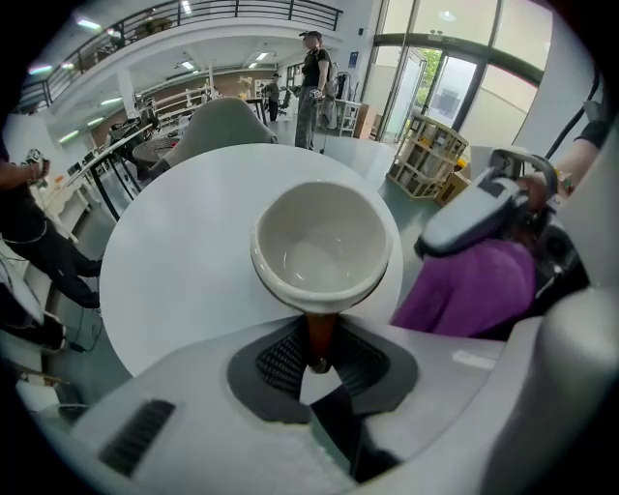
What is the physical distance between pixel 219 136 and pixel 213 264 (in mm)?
632

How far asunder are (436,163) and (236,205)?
200.4 cm

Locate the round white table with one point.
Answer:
(174, 261)

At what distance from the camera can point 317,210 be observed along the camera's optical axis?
11.2 cm

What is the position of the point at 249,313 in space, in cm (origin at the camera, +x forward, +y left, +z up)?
(14.2, 6.9, -7.4)

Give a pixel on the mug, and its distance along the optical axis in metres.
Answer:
(324, 242), 0.114 metres

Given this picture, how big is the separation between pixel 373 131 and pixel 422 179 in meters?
2.151

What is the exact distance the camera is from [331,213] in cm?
11.2

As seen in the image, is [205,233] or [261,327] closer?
[261,327]

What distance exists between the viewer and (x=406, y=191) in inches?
67.09

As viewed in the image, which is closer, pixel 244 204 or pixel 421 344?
pixel 421 344

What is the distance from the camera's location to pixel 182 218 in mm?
191

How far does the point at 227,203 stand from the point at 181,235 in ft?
0.292

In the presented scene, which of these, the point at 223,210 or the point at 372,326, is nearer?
the point at 372,326

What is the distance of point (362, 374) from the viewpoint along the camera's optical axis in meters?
0.067

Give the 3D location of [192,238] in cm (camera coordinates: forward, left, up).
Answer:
(17.7, 17.4, 1.1)

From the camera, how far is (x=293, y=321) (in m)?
0.092

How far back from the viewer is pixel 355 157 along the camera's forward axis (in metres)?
2.091

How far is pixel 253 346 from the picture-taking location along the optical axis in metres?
0.061
